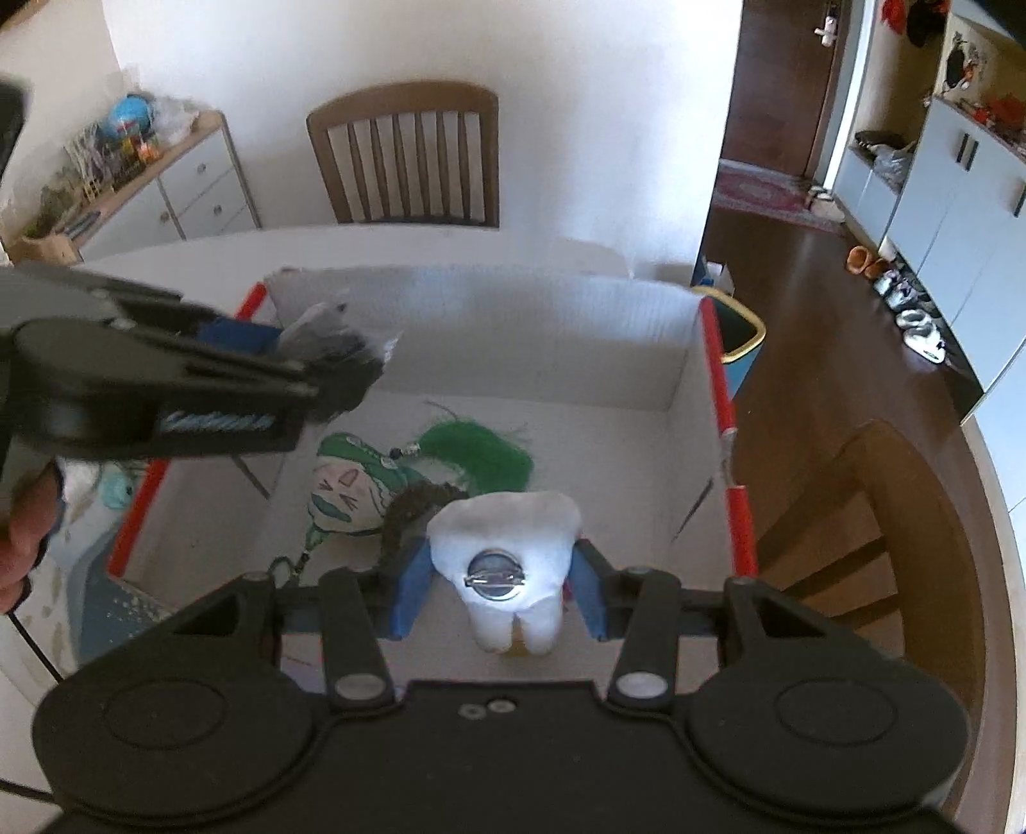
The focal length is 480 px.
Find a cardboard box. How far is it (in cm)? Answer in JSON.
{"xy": [487, 308], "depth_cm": 27.7}
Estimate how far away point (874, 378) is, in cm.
131.9
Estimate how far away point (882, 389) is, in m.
1.29
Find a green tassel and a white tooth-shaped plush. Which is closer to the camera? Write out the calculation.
Green tassel: at (478, 450), depth ≈ 30.9 cm
White tooth-shaped plush: at (506, 552), depth ≈ 13.3 cm
Comparison: 13.3 < 30.9
Closer to the camera: white tooth-shaped plush
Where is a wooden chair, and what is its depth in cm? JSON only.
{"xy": [404, 154], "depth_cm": 98.6}
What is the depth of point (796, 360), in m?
1.37
